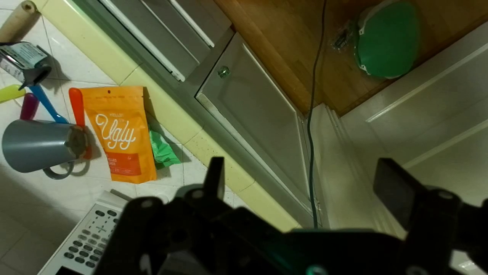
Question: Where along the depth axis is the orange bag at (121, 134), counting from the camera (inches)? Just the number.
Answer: 19.7

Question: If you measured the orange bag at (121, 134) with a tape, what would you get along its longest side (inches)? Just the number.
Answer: 7.0

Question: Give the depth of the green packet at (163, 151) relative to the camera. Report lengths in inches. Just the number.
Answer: 19.9

